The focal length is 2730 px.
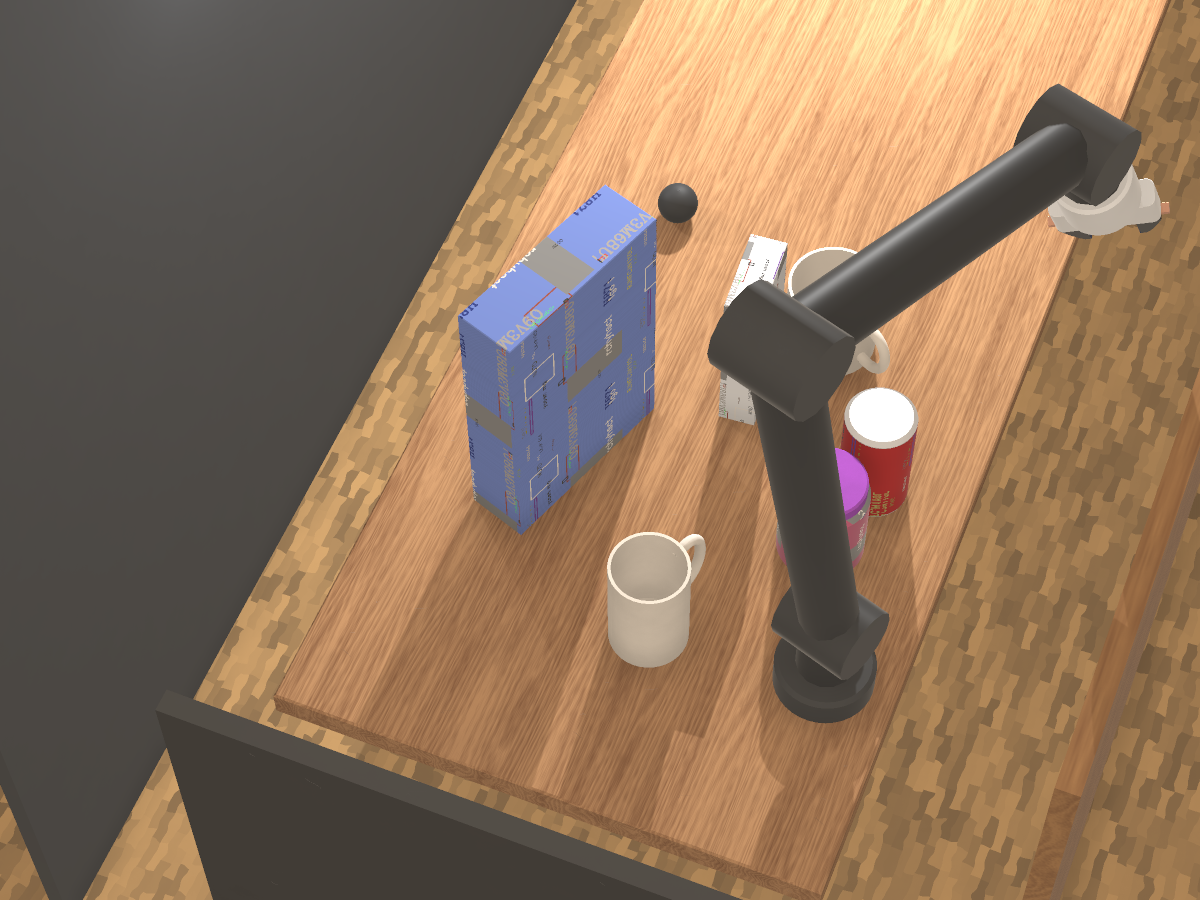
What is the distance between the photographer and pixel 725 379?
2.532 m

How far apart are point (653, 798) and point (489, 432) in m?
0.351

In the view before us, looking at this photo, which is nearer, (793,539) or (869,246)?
(869,246)

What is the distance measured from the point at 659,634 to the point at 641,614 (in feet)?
0.128

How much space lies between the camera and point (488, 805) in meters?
3.197

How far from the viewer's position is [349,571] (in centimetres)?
249.4

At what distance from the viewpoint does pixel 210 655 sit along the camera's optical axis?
3289mm

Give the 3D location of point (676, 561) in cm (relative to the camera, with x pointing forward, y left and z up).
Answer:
(239.8, -6.7, -9.8)

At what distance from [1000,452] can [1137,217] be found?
1184 millimetres

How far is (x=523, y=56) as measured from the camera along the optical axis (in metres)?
3.739

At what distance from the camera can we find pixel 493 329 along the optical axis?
2288 millimetres

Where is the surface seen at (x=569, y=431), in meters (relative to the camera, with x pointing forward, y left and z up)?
(2.465, 0.028, 0.017)

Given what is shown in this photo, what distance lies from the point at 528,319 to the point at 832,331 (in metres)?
0.500

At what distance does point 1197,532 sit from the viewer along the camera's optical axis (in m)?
3.396

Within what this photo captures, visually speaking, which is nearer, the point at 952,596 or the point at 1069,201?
the point at 1069,201

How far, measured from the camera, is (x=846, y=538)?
7.074ft

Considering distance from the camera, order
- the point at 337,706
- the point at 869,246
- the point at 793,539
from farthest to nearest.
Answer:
the point at 337,706 → the point at 793,539 → the point at 869,246
